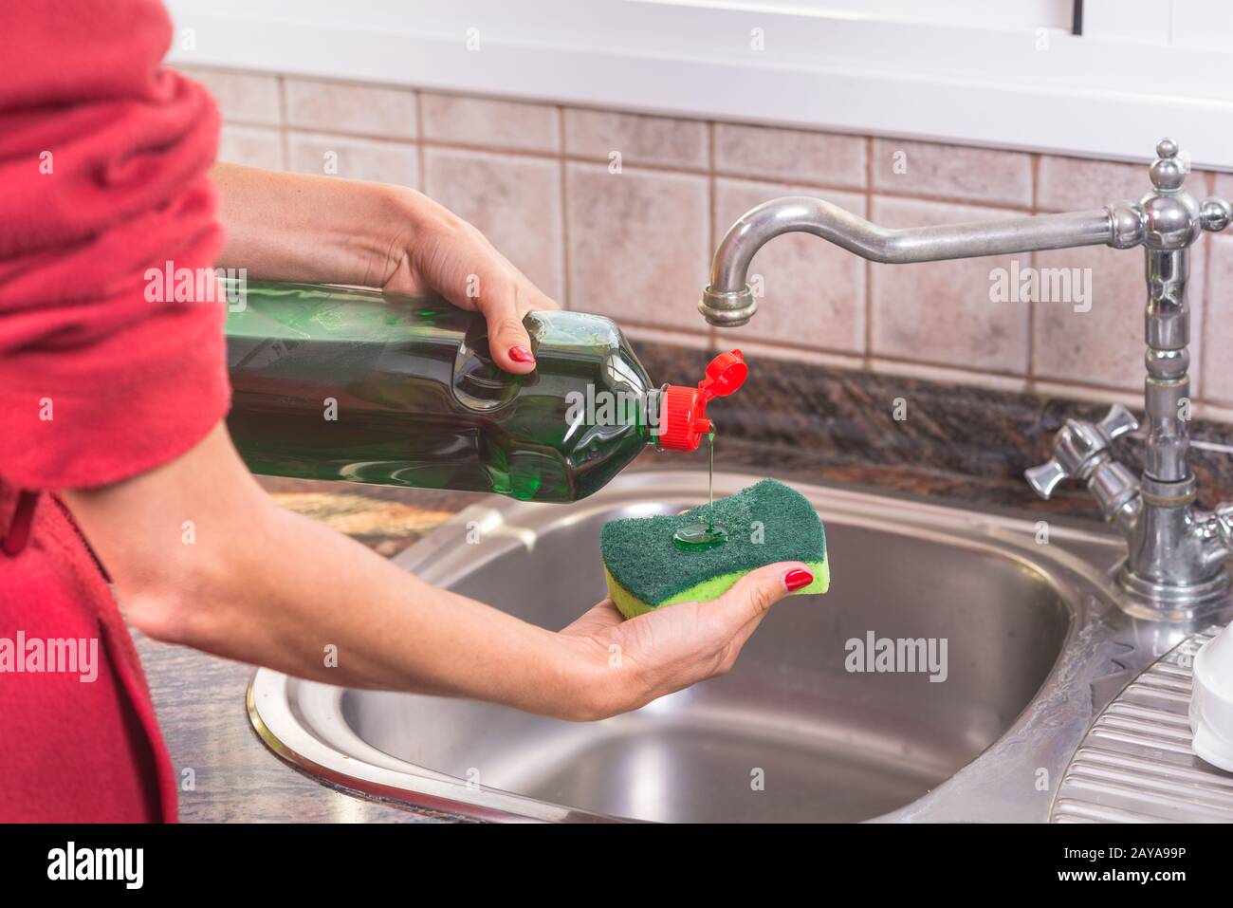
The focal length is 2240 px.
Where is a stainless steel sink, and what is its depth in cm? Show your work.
Position in the image: (775, 686)
Edges: (257, 715), (1182, 634)
Apparent size = √((1182 - 257)² + (715 - 634)²) = 929 px
Real size ≈ 54.4 cm
Distance from the camera = focal length × real size / apparent size = 2240 × 54.4 / 929 = 131.2 cm
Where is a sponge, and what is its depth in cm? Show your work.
Position in the image: (715, 567)
Edges: (604, 572), (821, 523)
Apparent size = √((821 - 604)² + (572 - 523)²) = 222 px
Real size ≈ 11.1 cm
Distance from the camera = focal length × real size / apparent size = 2240 × 11.1 / 222 = 112.0 cm
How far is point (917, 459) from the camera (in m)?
1.386
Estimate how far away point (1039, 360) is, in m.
1.319
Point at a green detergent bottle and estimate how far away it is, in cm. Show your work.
Position in the image: (445, 395)
Edges: (230, 373), (711, 424)
Apparent size = √((711 - 230)² + (424 - 373)²) = 484 px
Real size ≈ 23.8 cm
Distance from the camera = focal length × real size / apparent size = 2240 × 23.8 / 484 = 110.1 cm
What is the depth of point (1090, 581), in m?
1.250
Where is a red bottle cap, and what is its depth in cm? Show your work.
Position in the image: (694, 402)
Edges: (660, 446), (741, 353)
Apparent size = √((741 - 660)² + (446 - 353)²) = 123 px
Real size ≈ 5.7 cm
Distance from the camera = focal length × real size / apparent size = 2240 × 5.7 / 123 = 103.8 cm
